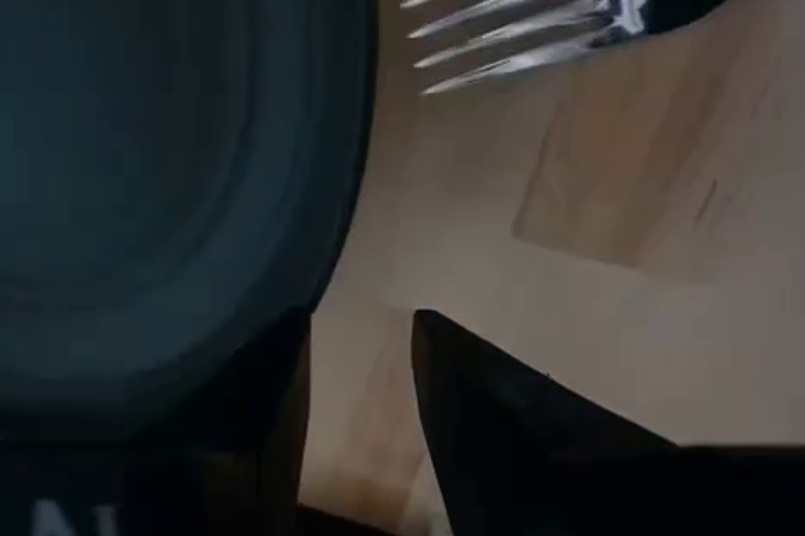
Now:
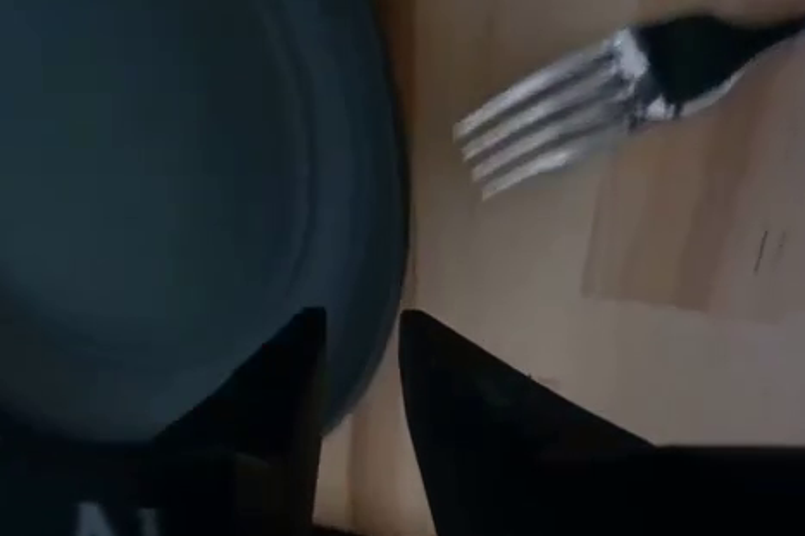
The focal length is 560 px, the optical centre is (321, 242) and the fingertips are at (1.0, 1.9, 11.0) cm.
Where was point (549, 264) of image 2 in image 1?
[485, 191]
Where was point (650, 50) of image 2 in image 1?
out of view
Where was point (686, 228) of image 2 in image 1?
[637, 168]
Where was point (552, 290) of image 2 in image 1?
[483, 224]
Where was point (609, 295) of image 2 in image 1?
[539, 240]
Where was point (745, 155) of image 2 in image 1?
[717, 91]
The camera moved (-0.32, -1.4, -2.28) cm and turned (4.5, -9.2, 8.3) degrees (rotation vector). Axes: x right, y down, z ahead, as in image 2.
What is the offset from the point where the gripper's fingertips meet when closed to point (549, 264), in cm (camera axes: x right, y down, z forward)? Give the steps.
Same point in image 1: (485, 191)
Lens distortion: small
With the camera's turn undone = (485, 191) rotated by (-4.5, 9.2, -8.3) degrees = (580, 202)
Shift in y = 202 - 264 = -62 px
Pixels from centre = 202 - 242 = -40 px
Depth = (focal length × move down - pixels from centre × move ahead) / shift = (560 × (-1.4) - (-40) × (-2.28)) / (-62) = (-784 - 91.2) / (-62) = -875.2 / (-62) = 14.1 cm
Right of the camera = (x - centre x) × depth / focal length = (549 - 321) × 14.1 / 560 = 5.7 cm
Down from the camera = (y - centre y) × depth / focal length = (264 - 242) × 14.1 / 560 = 0.6 cm
From the fingertips = (right, down, depth) - fingertips = (5.7, 0.6, 14.1) - (1.0, 1.9, 11.0) = (4.7, -1.3, 3.1) cm
Between the fingers? no
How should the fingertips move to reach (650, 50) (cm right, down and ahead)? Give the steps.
Same point in image 1: out of view, so can't triangulate
Depth by eye ≈ 11.3 cm
Right of the camera = (x - centre x) × depth / focal length = (650 - 321) × 11.3 / 560 = 6.6 cm
Down from the camera = (y - centre y) × depth / focal length = (50 - 242) × 11.3 / 560 = -3.9 cm
From the fingertips = (right, down, depth) - fingertips = (6.6, -3.9, 11.3) - (1.0, 1.9, 11.0) = (5.6, -5.8, 0.3) cm
Between the fingers? no
